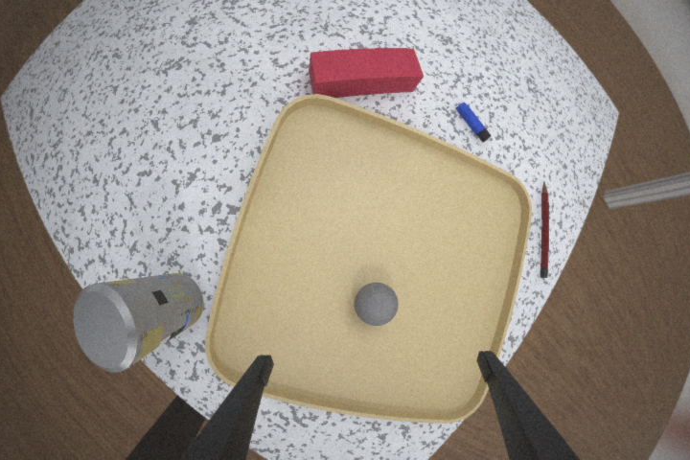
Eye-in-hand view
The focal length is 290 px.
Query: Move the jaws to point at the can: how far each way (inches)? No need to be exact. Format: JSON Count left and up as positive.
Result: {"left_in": 5, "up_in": 0}
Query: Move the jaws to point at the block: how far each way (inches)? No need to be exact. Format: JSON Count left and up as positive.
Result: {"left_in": 0, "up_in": 6}
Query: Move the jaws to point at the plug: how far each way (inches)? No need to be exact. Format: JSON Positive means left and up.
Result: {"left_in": -5, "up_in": 4}
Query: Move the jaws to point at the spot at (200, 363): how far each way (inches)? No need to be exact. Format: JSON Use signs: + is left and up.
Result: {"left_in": 7, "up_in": -4}
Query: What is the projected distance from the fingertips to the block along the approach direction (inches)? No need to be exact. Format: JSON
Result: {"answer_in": 8}
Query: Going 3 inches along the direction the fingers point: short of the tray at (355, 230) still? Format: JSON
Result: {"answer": true}
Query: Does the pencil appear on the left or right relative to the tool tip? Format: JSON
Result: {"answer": "right"}
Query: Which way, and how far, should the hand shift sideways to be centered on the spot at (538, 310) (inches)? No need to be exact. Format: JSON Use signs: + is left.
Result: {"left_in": -9}
